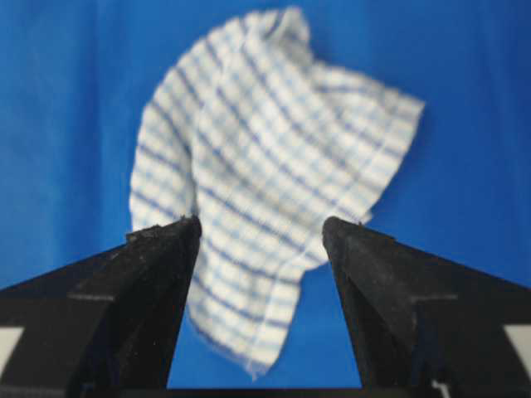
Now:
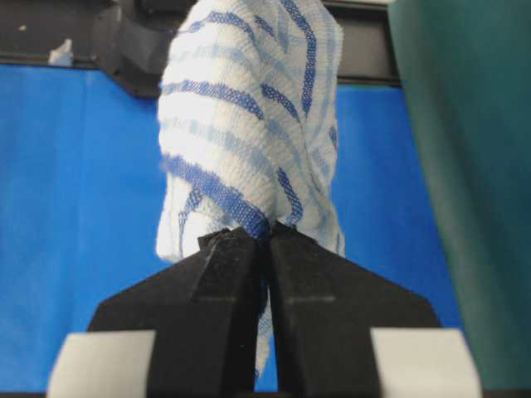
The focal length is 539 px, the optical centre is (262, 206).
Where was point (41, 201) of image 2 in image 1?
out of view
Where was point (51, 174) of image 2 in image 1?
out of view
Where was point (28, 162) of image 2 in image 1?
out of view
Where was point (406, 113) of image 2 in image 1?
out of view
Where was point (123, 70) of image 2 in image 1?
out of view
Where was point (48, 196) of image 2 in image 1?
out of view
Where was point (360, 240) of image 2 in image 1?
out of view
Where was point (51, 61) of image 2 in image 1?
out of view
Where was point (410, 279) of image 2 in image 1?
out of view
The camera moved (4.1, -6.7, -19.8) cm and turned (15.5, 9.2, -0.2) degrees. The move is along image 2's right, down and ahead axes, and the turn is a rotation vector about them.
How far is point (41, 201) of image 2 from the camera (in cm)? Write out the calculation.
Match in image 1: out of view, so can't triangulate
Depth ≈ 54.1 cm
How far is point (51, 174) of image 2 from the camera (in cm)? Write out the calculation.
Match in image 1: out of view, so can't triangulate
Depth ≈ 55.5 cm
